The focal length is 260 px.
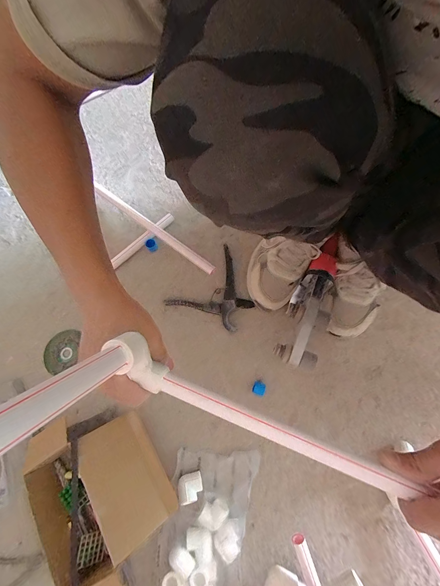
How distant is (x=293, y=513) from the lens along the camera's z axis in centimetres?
46.0

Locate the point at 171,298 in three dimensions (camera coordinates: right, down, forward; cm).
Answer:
(-10.4, 1.2, 55.5)

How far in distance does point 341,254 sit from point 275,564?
54.6cm

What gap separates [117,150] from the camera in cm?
67.2

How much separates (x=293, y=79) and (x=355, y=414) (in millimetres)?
544

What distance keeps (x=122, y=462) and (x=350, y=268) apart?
0.530 m

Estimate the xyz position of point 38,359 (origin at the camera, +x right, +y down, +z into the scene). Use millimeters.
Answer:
(-367, 136, 522)

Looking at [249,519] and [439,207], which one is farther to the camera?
[249,519]

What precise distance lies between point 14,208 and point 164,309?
444 millimetres

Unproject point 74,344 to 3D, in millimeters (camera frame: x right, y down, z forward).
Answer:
(-298, 106, 528)

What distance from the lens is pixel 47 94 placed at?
0.761 ft

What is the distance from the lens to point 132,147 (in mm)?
666

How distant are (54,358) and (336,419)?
22.35 inches

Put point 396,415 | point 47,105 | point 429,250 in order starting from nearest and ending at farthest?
point 47,105 → point 429,250 → point 396,415

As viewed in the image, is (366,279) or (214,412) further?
(366,279)

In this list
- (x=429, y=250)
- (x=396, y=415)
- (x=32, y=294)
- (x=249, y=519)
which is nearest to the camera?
(x=429, y=250)

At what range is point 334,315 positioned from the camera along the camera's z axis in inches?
19.62

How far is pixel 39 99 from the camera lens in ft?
0.752

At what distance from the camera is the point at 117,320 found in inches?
9.99

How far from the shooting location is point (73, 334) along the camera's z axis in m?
0.537

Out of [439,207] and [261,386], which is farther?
[261,386]

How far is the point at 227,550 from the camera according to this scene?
41.6 cm

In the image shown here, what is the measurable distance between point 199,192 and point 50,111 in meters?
0.190
